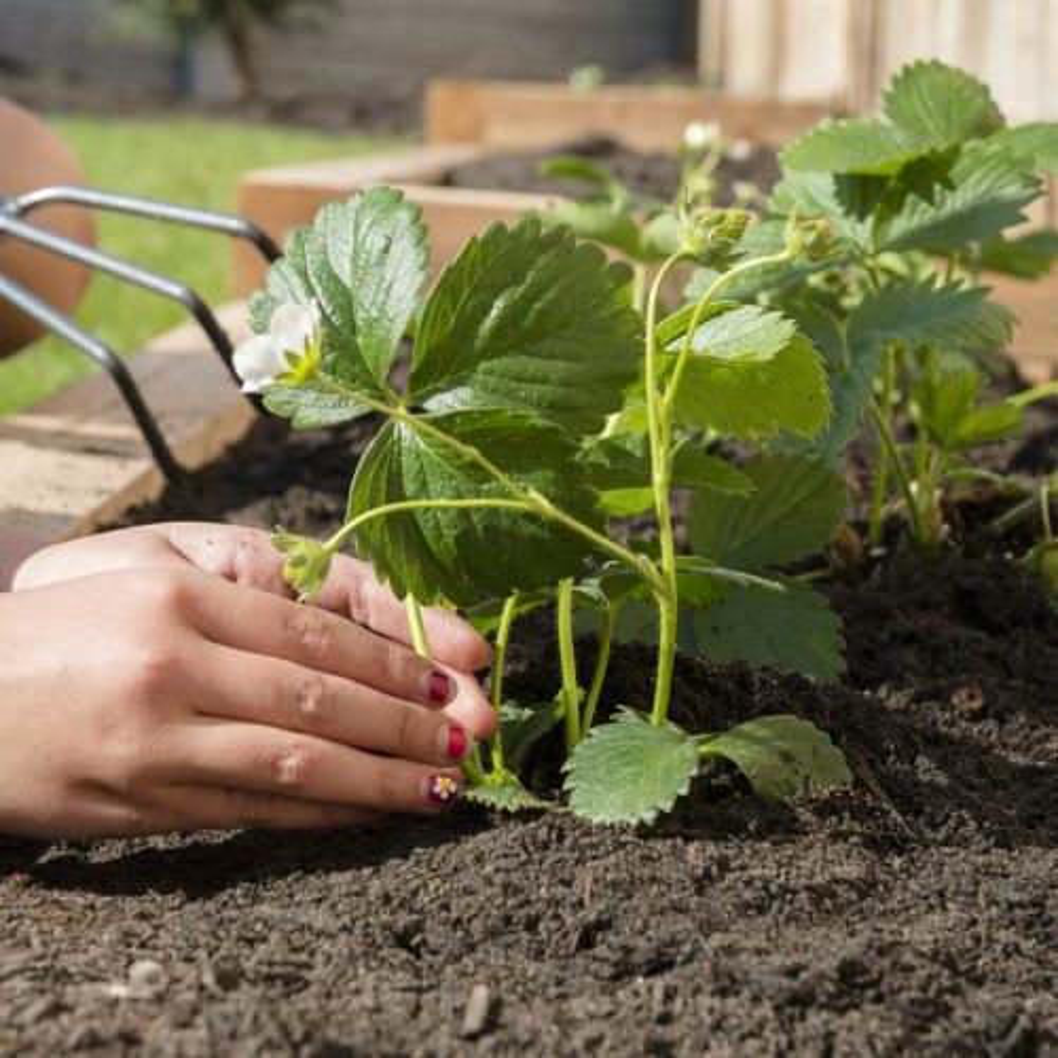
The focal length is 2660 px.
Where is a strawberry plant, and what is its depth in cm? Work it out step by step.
Position in the image: (568, 468)
Edge pixels: (326, 210), (847, 781)
Span in pixels = √((847 - 326)² + (781 - 210)²) = 773 px
Physical span ≈ 24.2 cm
Depth = focal length × physical span / span in pixels = 2660 × 24.2 / 773 = 83.3 cm
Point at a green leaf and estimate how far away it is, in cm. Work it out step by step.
Position in the image: (470, 534)
Edge pixels: (350, 508), (593, 506)
Span in pixels = √((593 - 350)² + (508 - 506)²) = 243 px
Physical span ≈ 7.5 cm
Depth = focal length × physical span / span in pixels = 2660 × 7.5 / 243 = 82.1 cm
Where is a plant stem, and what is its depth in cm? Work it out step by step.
Position in the image: (663, 500)
Edge pixels: (659, 271), (663, 720)
Span in pixels = √((663 - 659)² + (720 - 271)²) = 449 px
Physical span ≈ 13.8 cm
Depth = focal length × physical span / span in pixels = 2660 × 13.8 / 449 = 81.8 cm
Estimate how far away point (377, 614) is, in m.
0.909
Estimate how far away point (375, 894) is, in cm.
80.9
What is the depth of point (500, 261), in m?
0.828
